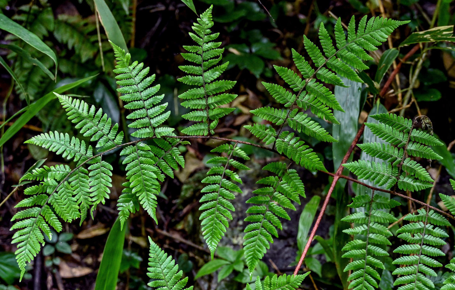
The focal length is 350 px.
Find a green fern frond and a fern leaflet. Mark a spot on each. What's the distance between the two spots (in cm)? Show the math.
Green fern frond: at (325, 74), depth: about 35.6 cm
Fern leaflet: at (204, 79), depth: about 36.7 cm
Difference across the image: about 12.3 cm
Depth difference = 36.7 - 35.6 = 1.1 cm
Total distance = sqrt(difference across the image^2 + depth difference^2) = sqrt(12.3^2 + 1.1^2) = 12.3 cm
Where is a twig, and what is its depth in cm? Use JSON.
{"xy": [329, 194], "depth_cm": 43.0}
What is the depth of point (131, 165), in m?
0.363
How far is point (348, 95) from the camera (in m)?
0.517
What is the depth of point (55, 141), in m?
0.359
